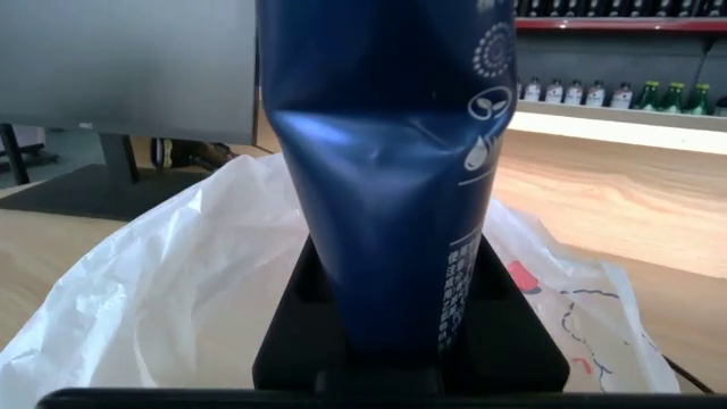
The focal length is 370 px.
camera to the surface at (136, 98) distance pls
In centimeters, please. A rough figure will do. 55 cm
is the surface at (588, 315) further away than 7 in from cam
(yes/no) Yes
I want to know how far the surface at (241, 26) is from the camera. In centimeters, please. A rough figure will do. 50 cm
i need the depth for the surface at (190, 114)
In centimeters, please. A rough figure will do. 53 cm
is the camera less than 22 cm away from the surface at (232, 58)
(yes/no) No
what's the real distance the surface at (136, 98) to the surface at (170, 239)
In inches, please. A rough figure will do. 20 in
